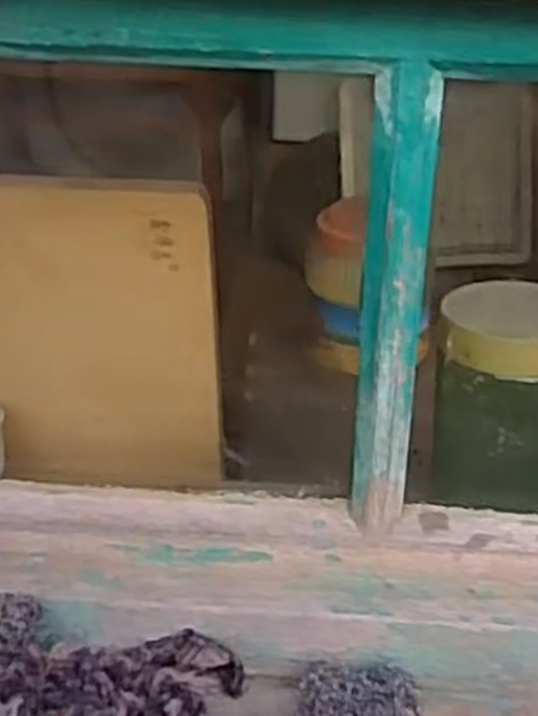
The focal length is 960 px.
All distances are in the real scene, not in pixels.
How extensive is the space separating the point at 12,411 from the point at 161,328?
14.0cm

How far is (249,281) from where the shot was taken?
1206 millimetres

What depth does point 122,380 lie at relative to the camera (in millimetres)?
738

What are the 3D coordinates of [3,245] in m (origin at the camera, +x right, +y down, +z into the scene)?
(-0.188, -0.080, 0.697)

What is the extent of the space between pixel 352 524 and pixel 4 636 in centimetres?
20.2

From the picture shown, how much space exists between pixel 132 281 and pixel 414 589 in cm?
29.8

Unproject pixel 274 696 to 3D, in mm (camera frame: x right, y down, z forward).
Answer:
(3, 193, 542)

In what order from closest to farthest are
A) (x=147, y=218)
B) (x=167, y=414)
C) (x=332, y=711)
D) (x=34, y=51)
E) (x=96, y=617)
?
(x=34, y=51), (x=332, y=711), (x=96, y=617), (x=147, y=218), (x=167, y=414)

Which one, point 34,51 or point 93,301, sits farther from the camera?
point 93,301

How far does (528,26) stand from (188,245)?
0.32m

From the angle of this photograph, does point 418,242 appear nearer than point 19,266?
Yes

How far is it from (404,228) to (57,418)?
0.39 m

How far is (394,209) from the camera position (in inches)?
17.78

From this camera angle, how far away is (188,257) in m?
0.68

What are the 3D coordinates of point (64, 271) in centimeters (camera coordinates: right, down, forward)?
(-14.7, -6.2, 70.3)

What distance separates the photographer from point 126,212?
67.4 cm

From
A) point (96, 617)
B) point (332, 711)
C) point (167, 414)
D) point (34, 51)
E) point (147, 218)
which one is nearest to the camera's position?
point (34, 51)

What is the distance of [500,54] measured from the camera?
408 millimetres

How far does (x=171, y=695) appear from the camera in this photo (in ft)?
1.76

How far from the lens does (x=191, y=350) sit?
2.348ft

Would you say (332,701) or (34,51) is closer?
(34,51)

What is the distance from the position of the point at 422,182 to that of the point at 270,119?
0.73m

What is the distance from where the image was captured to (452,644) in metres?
0.54
